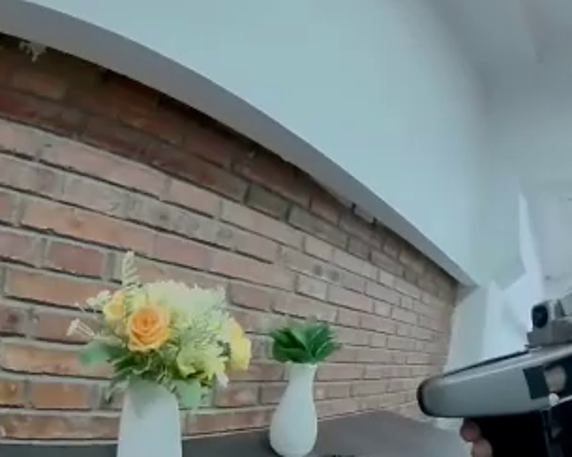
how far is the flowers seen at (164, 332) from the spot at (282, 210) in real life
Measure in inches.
21.7 inches
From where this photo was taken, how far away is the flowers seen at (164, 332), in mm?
232 millimetres
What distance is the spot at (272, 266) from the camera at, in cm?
71.2 centimetres
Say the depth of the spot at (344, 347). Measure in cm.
81.8 centimetres
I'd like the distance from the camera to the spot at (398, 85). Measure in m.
0.973 metres
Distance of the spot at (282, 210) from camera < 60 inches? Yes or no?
Yes
